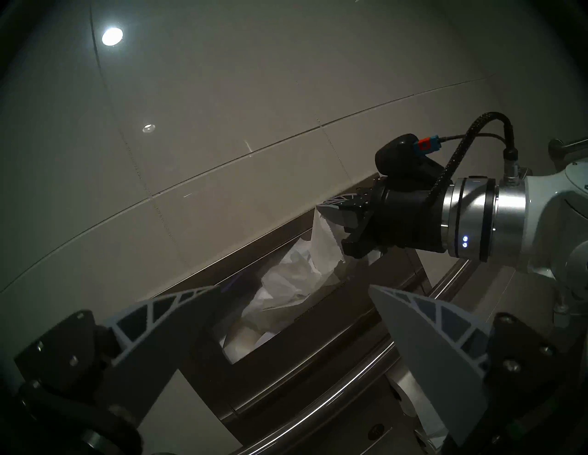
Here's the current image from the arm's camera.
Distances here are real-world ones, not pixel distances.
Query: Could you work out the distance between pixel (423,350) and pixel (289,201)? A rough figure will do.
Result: 30 centimeters
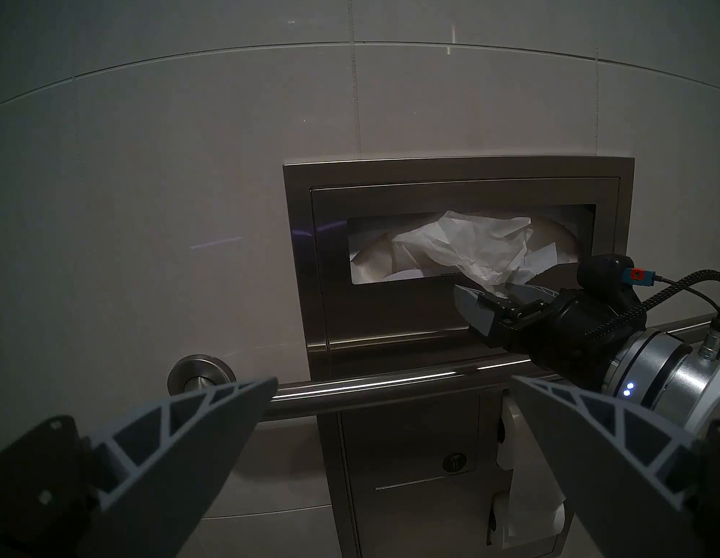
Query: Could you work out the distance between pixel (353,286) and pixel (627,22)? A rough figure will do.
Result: 49 centimeters
